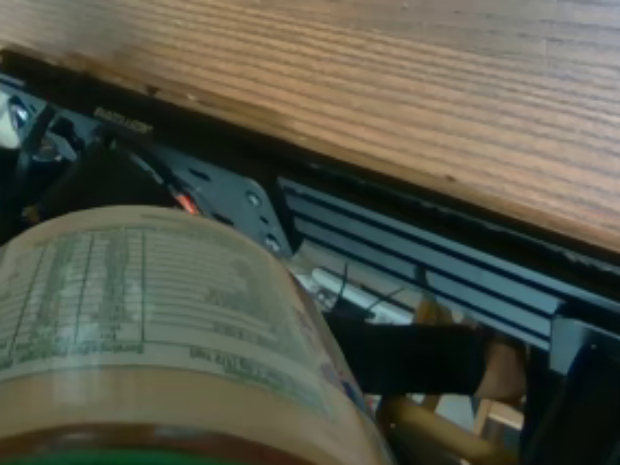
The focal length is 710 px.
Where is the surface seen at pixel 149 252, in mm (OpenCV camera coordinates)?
(-21, 3, 92)

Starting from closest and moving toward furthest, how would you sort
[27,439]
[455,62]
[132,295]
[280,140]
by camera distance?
1. [27,439]
2. [132,295]
3. [455,62]
4. [280,140]

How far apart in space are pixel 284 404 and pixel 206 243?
0.03 metres

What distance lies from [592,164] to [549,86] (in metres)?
0.03

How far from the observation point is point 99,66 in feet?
1.31

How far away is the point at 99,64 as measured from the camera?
39.5 centimetres

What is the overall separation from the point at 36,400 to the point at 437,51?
208 mm

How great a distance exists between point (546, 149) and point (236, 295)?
19.3 centimetres

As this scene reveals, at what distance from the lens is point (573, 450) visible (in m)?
0.29

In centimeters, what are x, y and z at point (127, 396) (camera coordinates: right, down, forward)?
(-1.7, 1.5, 6.5)

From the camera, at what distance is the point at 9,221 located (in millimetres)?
340

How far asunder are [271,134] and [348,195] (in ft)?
0.17

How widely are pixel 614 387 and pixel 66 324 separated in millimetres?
258

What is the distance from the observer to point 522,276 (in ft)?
0.96

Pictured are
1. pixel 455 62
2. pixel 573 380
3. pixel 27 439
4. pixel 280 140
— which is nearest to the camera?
pixel 27 439

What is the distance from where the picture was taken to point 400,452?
90 millimetres

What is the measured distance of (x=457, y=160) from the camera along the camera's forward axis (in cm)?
28.7

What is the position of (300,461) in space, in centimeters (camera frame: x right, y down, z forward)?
(-0.1, 2.1, 6.6)

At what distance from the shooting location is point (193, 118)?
1.224 ft

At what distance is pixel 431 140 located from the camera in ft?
0.94

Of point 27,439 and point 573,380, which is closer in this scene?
point 27,439

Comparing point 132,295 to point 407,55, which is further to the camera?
point 407,55
